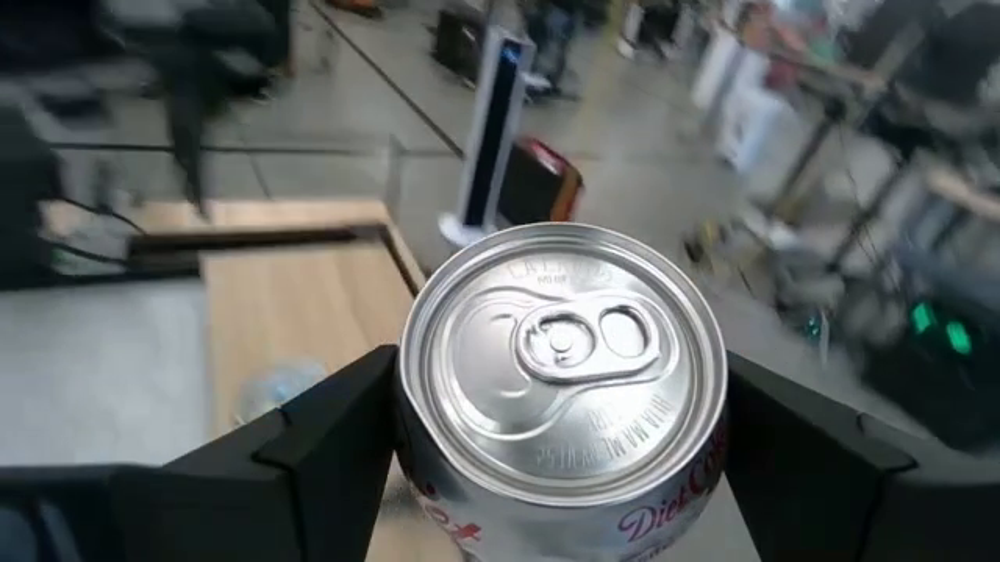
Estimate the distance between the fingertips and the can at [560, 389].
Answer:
Around 2.2cm.
